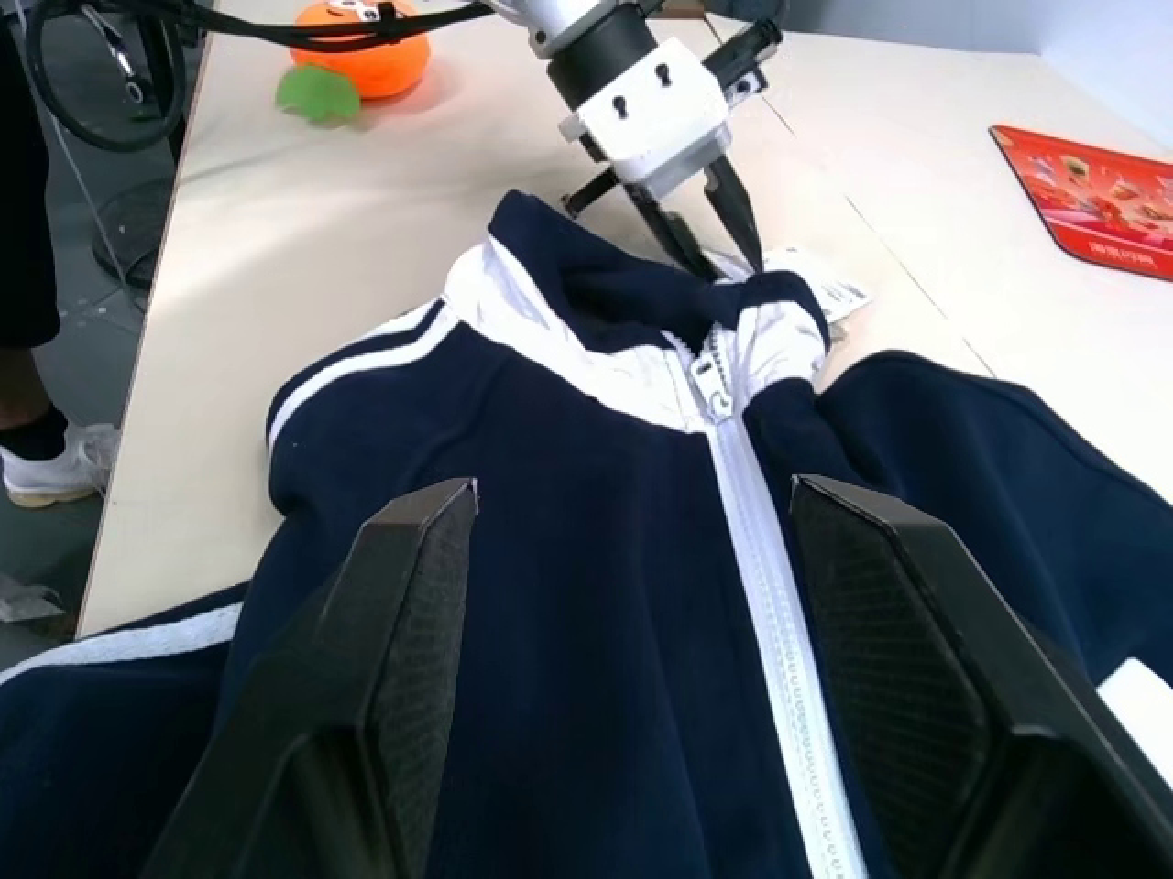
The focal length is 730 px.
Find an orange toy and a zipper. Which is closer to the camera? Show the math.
Orange toy: pixel (380, 72), depth ~ 41.6 cm
Zipper: pixel (759, 548), depth ~ 21.1 cm
Compare the depths: 21.1 < 41.6
Closer: zipper
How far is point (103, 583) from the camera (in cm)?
21.1
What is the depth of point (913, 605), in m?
0.069
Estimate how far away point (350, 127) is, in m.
0.412
